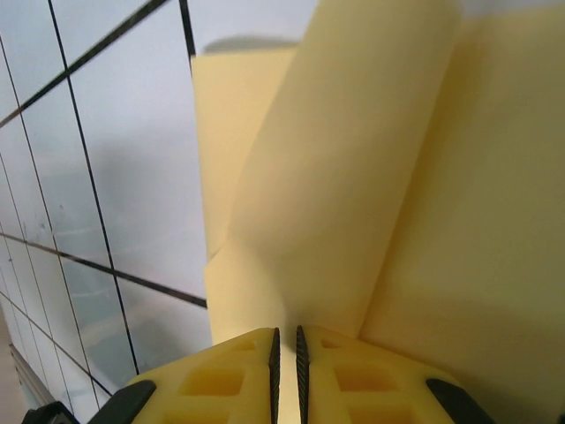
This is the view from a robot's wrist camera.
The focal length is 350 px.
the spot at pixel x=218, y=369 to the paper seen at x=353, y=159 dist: 2 inches
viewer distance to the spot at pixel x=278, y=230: 4 inches
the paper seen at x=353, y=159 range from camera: 3 inches
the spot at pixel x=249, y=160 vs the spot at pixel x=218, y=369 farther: the spot at pixel x=249, y=160
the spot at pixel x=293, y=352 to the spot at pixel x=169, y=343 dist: 3 inches
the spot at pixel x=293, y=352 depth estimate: 4 inches
